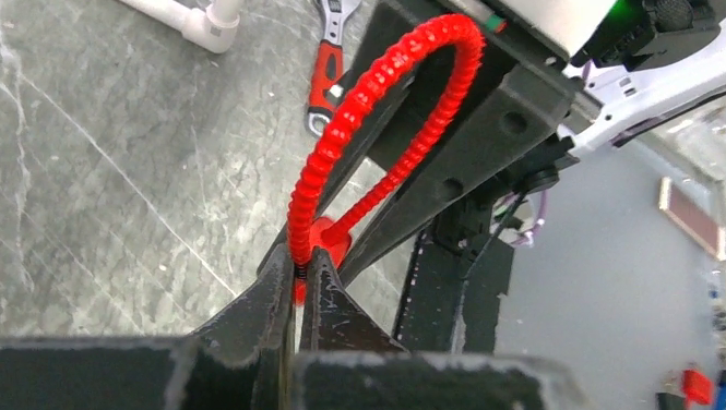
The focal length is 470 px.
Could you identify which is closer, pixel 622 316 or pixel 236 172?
pixel 236 172

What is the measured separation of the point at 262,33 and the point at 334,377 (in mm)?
560

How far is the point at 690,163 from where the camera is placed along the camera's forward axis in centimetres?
89.9

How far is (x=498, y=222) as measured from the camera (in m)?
0.586

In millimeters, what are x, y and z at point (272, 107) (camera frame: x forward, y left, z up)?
(506, 99, 106)

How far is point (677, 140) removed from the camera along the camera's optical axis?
2.984 ft

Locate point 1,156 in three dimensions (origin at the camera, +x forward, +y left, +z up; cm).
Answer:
(36.0, 29.6, 4.0)

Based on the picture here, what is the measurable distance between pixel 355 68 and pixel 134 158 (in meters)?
0.327

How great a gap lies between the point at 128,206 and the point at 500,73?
350 millimetres

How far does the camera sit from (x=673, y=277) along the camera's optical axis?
737 millimetres

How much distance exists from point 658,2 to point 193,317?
1.222ft

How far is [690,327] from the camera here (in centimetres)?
71.0

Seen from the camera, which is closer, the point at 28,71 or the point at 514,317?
the point at 28,71

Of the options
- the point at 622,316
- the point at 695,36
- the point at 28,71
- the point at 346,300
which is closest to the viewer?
the point at 346,300

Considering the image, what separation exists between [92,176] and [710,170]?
1012 mm

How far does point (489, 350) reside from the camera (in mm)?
517

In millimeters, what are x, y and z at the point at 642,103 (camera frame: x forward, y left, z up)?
(437, -248, 91)

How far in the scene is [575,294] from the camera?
618 millimetres

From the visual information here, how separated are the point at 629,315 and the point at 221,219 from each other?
55.2 centimetres

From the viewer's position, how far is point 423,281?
512 millimetres

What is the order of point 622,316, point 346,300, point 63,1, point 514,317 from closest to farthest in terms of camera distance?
point 346,300
point 63,1
point 514,317
point 622,316

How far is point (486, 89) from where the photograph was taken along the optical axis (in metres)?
0.154

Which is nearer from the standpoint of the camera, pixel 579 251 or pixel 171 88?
pixel 171 88
